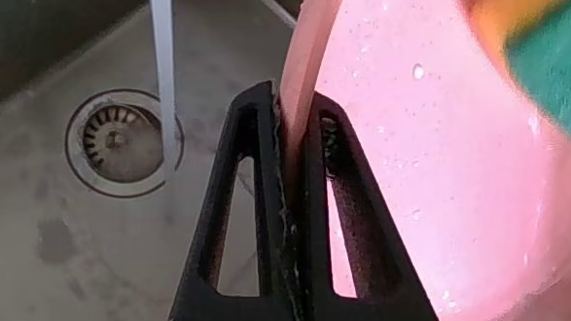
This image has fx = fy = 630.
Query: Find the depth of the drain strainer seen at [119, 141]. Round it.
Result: 25 inches
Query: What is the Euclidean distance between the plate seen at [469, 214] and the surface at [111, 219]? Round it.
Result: 17 inches
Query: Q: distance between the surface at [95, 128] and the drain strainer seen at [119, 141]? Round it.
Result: 1 inch
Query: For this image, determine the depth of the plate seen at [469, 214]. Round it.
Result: 9 inches
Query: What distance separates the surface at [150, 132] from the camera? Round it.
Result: 25 inches
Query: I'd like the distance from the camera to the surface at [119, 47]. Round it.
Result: 26 inches
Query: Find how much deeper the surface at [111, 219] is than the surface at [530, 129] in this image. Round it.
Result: 14 inches
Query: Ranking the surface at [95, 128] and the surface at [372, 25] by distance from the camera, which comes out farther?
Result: The surface at [95, 128]
